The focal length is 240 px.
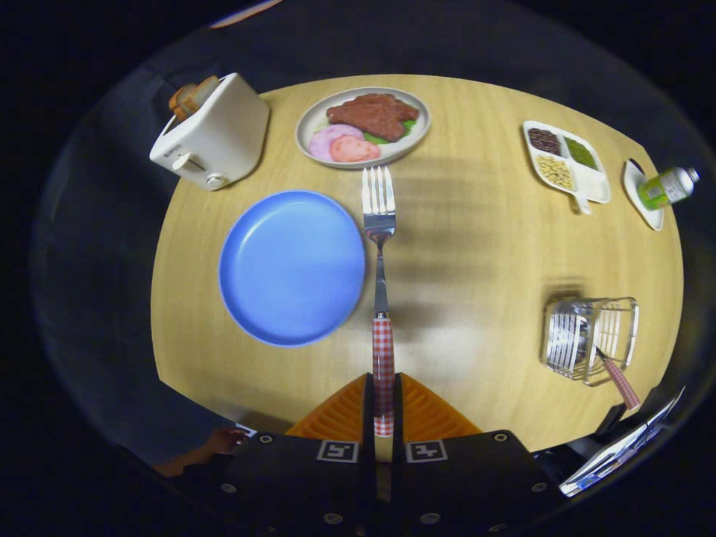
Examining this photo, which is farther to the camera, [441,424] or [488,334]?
[488,334]

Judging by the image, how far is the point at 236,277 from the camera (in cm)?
31.7

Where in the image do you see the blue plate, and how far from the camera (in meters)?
(292, 267), 0.307 meters

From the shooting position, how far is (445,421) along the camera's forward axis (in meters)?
0.077

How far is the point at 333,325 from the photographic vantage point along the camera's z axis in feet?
0.882

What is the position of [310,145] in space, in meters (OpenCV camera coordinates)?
(-0.077, -0.215, 0.324)

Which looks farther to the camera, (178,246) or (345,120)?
(178,246)

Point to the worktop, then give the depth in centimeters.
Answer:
[483,224], 26.6 centimeters

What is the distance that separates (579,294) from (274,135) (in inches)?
22.59

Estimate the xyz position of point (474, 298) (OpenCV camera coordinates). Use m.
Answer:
(0.135, 0.040, 0.259)

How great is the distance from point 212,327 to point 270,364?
127 millimetres

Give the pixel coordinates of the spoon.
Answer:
(619, 380)

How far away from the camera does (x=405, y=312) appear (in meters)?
0.277

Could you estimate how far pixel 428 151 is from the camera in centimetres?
29.6

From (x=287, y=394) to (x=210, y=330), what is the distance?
17.2 cm

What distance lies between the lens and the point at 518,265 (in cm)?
24.9

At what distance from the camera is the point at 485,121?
283 millimetres

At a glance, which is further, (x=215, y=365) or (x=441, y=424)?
(x=215, y=365)

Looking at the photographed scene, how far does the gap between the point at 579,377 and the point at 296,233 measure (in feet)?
1.284

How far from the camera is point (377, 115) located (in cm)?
29.7

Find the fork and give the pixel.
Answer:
(381, 253)
